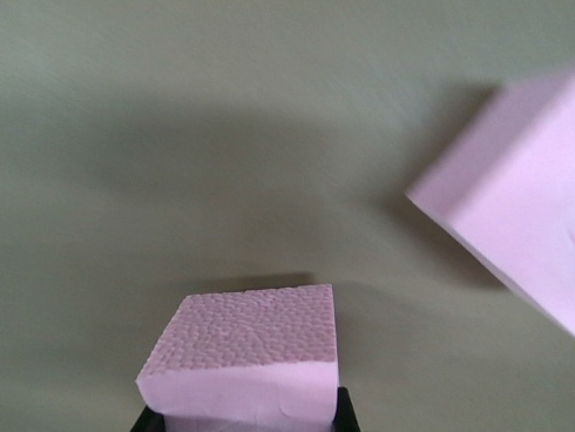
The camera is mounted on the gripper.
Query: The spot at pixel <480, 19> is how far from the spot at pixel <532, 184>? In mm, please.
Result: A straight line from the spot at pixel <532, 184> to the spot at pixel <480, 19> would be 82 mm long.
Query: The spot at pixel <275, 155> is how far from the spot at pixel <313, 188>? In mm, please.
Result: A straight line from the spot at pixel <313, 188> to the spot at pixel <275, 155> would be 21 mm long.
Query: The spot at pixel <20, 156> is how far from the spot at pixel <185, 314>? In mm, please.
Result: A straight line from the spot at pixel <185, 314> to the spot at pixel <20, 156> would be 105 mm long.
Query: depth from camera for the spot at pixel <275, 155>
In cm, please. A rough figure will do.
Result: In this image, the depth of the spot at pixel <275, 155> is roughly 19 cm.
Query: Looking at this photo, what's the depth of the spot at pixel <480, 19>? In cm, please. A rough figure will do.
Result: The spot at pixel <480, 19> lies at roughly 18 cm from the camera.
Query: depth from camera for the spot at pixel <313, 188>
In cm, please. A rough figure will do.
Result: The camera sees the spot at pixel <313, 188> at a depth of 19 cm.
